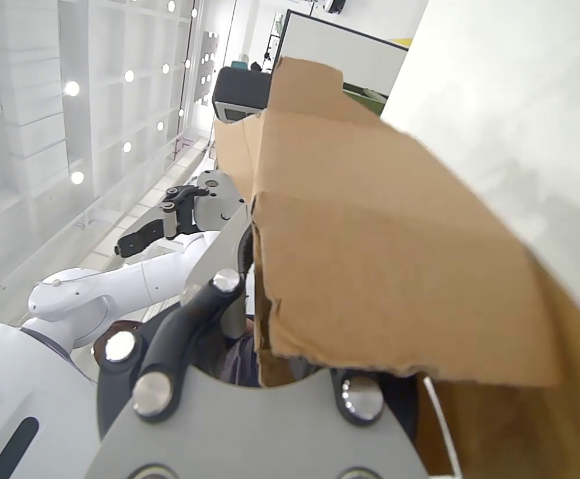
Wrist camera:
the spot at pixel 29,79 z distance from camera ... 3.33 m
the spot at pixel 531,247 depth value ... 0.21 m
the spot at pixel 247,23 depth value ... 5.82 m
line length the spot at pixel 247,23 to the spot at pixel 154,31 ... 2.13 m
